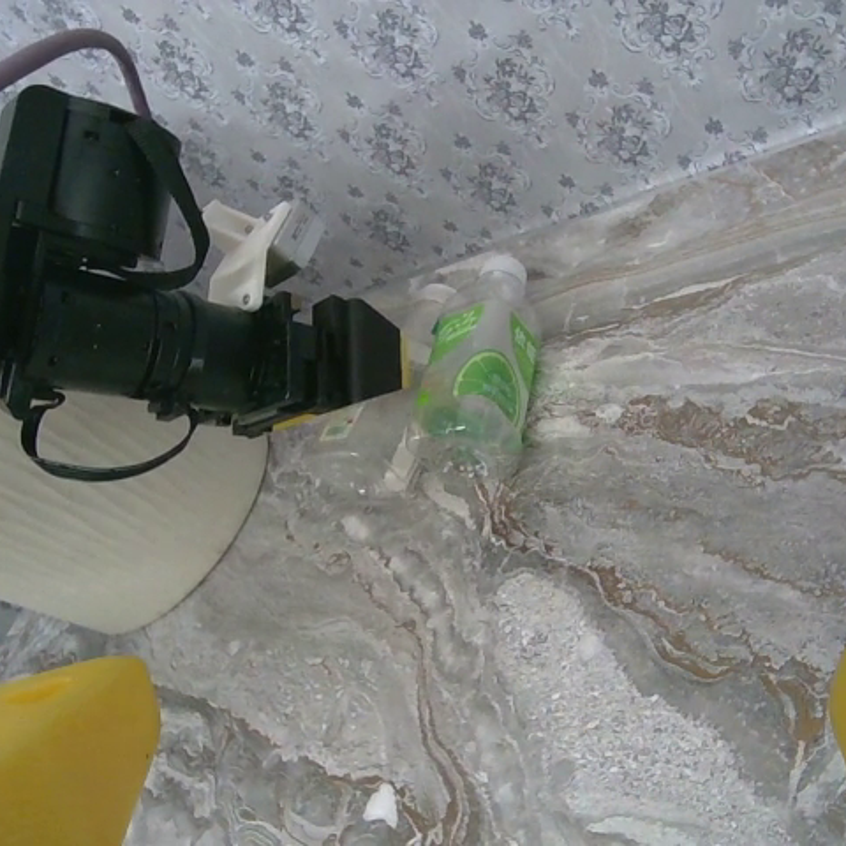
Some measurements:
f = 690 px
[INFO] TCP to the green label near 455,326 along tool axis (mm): 341
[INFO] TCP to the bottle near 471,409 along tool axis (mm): 277
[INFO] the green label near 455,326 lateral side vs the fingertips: left
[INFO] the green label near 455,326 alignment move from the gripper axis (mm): 19 left / 55 down
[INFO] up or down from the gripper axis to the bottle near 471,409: down
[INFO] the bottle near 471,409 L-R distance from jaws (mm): 9 left
